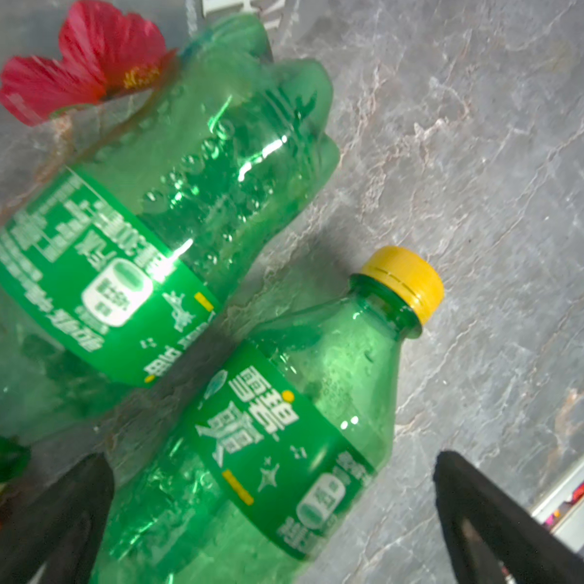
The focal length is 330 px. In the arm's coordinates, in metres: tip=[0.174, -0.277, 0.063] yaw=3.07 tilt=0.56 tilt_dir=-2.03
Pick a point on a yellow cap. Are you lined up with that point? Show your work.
Yellow cap: pixel (394, 266)
Going straight down, the gripper lands at: (264, 477)
Error right in the image ~ 0.049 m
Error up in the image ~ 0.058 m
Image right, in the arm's axes = (cos(yaw), sin(yaw)) = (cos(3.07), sin(3.07)) = (-0.997, 0.072)
Image up, in the arm's axes = (-sin(yaw), cos(yaw)) = (-0.072, -0.997)
Move = error right * image right + error up * image up = 0.049 * (-0.997, 0.072) + 0.058 * (-0.072, -0.997) = (-0.053, -0.054) m
Goal = tip + move = (0.174, -0.277) + (-0.053, -0.054) = (0.121, -0.331) m
Distance to move = sqrt((-0.053)**2 + (-0.054)**2) = 0.076 m
Lined up (within 0.02 m)? 0.076 >= 0.02, so no
